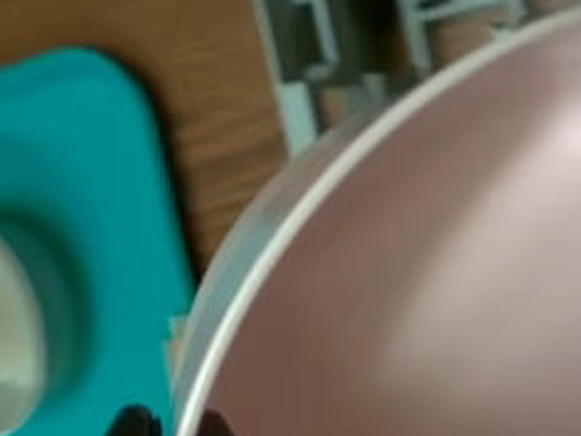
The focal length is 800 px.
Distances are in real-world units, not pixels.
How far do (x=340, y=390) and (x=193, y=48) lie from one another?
258 millimetres

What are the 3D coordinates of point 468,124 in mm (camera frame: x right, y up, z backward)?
(24, 13, -116)

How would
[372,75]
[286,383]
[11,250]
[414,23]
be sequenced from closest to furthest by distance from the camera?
[286,383], [372,75], [414,23], [11,250]

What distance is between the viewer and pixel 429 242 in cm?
12.6

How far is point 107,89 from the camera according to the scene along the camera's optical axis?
1.245 feet

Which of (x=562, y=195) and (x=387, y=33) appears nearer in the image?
(x=562, y=195)

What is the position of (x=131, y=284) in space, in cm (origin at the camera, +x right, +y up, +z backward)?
(-8.0, -3.3, -39.4)

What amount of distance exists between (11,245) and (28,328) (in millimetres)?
43

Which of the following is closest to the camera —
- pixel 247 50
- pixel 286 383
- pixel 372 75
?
pixel 286 383

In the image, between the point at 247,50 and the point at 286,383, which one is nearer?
the point at 286,383

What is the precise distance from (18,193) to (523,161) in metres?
0.35

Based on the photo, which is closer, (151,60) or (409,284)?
(409,284)

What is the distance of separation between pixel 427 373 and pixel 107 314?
297 millimetres

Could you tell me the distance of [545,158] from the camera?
12.5 centimetres

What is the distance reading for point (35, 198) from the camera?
16.40 inches

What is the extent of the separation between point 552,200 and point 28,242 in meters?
0.32

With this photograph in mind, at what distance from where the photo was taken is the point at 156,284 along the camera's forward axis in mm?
387

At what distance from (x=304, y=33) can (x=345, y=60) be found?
2.2cm

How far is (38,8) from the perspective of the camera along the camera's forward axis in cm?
39.6

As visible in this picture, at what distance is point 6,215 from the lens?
1.409 ft

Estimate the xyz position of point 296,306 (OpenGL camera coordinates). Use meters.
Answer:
(0.000, -0.012, -0.116)

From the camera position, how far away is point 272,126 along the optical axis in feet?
1.13

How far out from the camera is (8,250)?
0.38 meters
